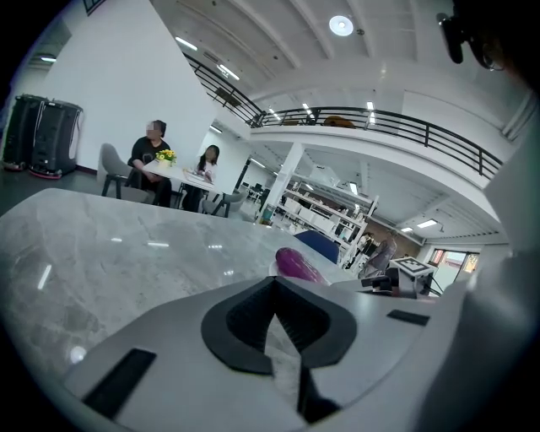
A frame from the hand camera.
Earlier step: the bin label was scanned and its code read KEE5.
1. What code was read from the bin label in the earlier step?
The bin label's code was KEE5.
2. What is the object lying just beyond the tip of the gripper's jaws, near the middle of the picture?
It is a shiny purple object that looks like an eggplant.
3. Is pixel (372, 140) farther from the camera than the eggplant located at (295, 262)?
Yes.
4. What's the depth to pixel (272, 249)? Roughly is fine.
2 feet.
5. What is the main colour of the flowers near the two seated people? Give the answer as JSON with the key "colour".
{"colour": "yellow"}
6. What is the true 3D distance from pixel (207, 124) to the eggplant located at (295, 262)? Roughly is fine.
11 feet.
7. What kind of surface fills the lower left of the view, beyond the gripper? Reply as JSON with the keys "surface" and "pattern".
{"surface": "tabletop", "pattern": "grey marble-like"}
